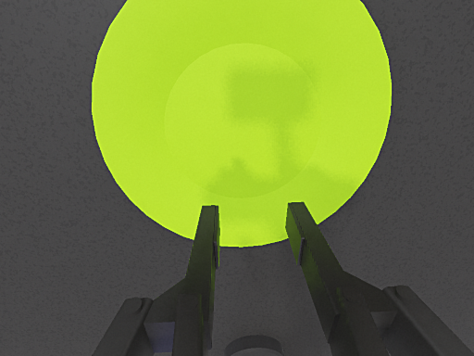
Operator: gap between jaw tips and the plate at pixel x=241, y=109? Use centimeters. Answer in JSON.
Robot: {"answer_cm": 10.9}
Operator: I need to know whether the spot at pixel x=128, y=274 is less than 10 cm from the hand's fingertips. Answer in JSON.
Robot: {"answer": false}
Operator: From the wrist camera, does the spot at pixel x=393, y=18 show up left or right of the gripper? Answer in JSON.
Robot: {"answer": "right"}
